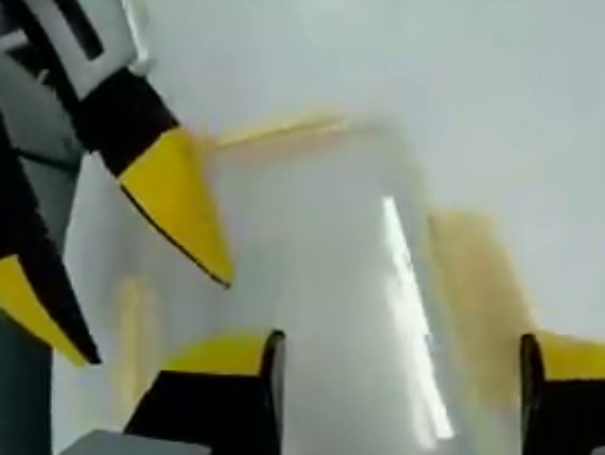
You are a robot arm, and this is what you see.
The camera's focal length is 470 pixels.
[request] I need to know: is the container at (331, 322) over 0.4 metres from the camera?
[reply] No.
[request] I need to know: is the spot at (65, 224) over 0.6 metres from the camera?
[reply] No.
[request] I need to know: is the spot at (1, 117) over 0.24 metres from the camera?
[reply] No.
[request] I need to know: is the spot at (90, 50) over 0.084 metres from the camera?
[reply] Yes.
